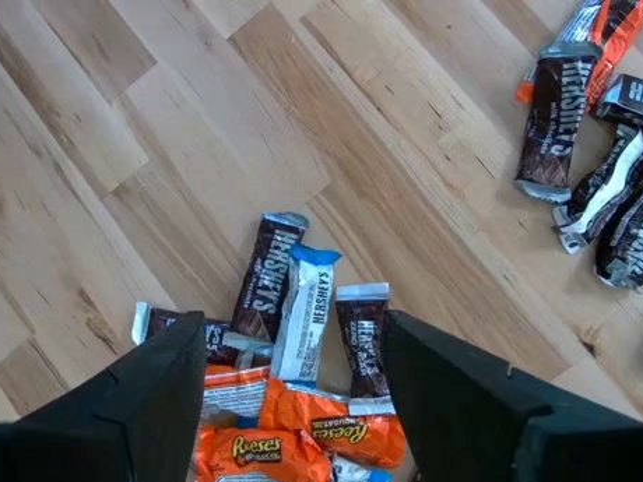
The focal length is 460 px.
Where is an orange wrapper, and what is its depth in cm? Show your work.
Pixel: (365, 437)
Endpoints: (325, 448), (343, 397)
Apparent span = sqrt((343 - 325)^2 + (448 - 397)^2) = 54 px
Physical span: about 3.0 cm
Depth = focal length * physical span / apparent span = 460 * 3.0 / 54 = 25.6 cm
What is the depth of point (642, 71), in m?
0.263
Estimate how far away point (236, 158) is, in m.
0.294
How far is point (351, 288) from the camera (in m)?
0.273
